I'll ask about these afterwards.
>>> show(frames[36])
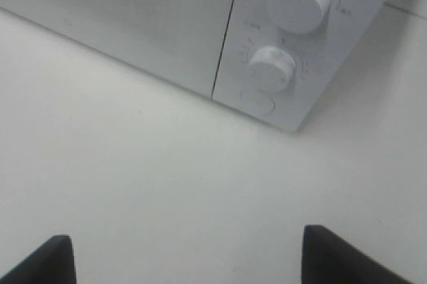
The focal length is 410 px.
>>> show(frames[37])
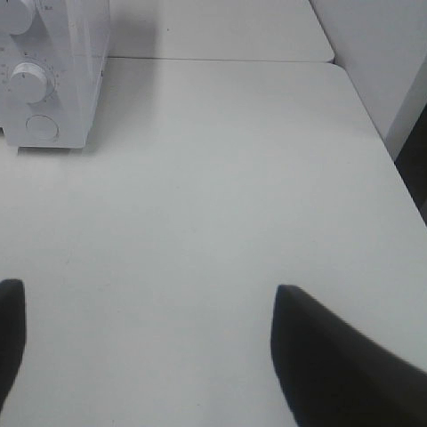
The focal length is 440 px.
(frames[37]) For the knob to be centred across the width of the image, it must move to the right.
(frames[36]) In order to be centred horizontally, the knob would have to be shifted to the left.
